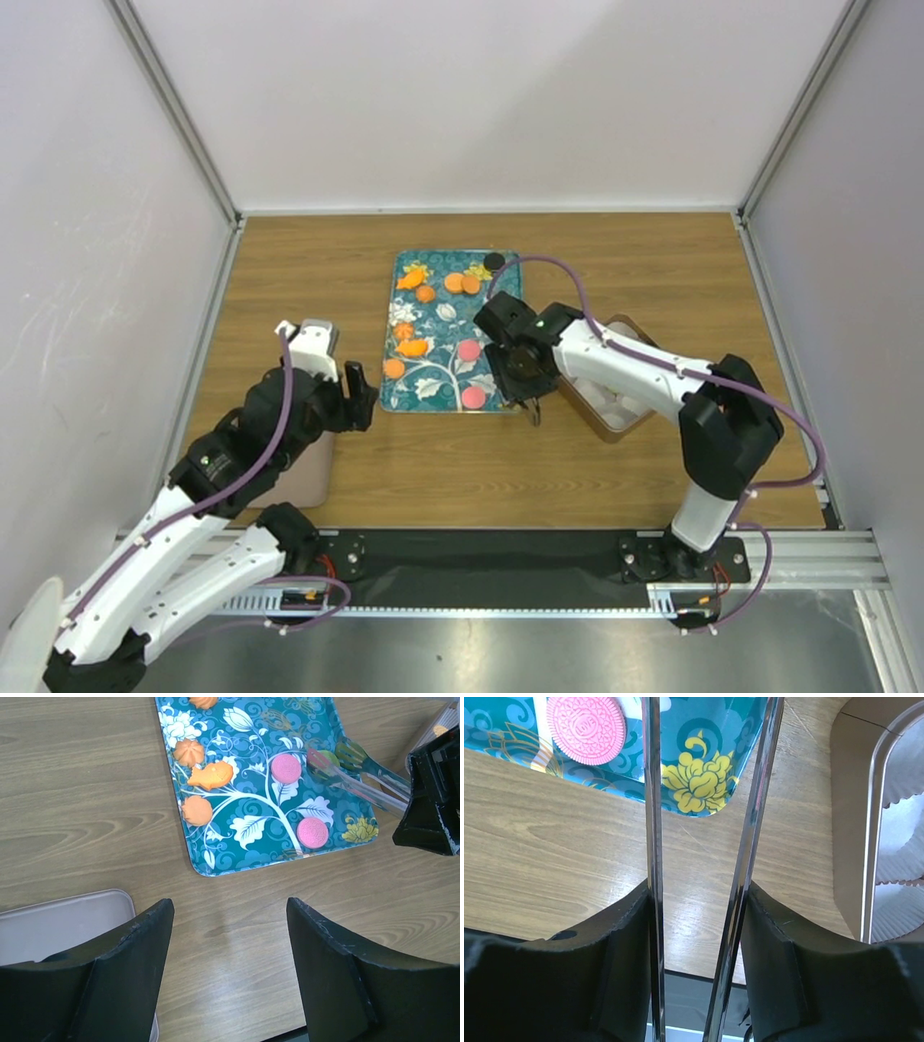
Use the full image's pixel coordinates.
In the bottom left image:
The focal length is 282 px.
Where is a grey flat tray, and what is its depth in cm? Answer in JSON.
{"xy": [64, 921], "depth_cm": 31.4}
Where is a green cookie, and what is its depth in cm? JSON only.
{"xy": [326, 759], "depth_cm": 37.9}
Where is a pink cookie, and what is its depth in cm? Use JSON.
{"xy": [285, 768], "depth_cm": 39.7}
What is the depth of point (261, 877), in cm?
36.4
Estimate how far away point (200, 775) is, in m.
0.366
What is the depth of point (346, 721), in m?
0.442
